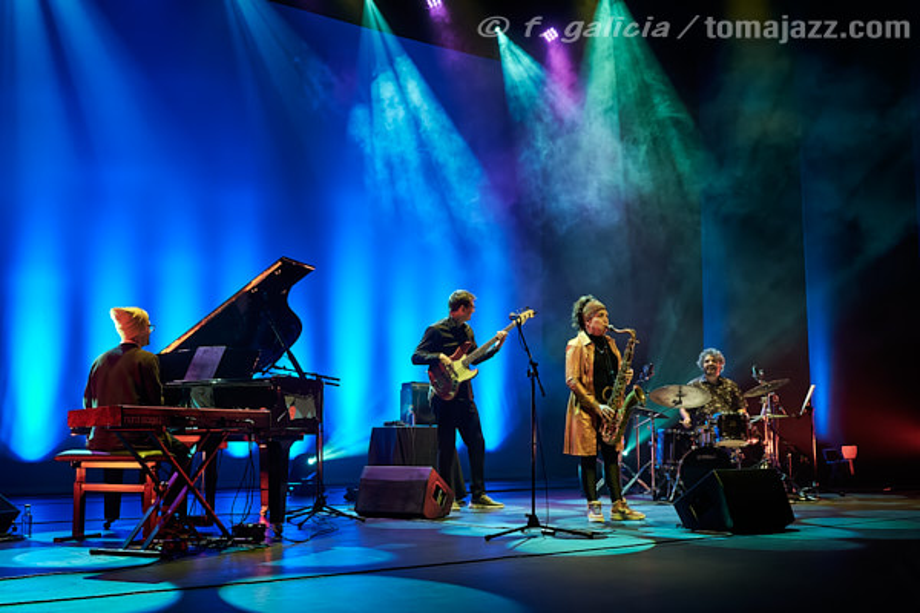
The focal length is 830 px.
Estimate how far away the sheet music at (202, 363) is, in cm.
549.6
